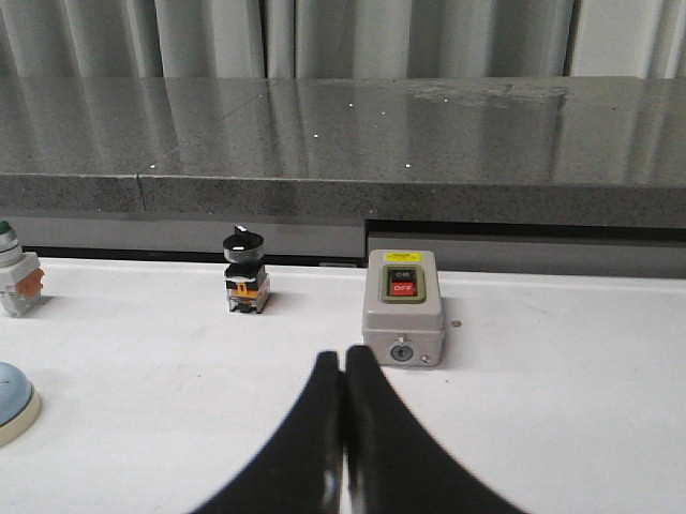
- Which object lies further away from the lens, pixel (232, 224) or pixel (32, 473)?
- Pixel (232, 224).
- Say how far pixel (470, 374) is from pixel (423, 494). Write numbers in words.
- Thirty-four centimetres.
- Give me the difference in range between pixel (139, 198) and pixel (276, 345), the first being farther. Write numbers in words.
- Nine centimetres.
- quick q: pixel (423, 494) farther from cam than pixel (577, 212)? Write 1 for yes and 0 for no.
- 0
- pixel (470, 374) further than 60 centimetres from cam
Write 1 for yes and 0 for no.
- 0
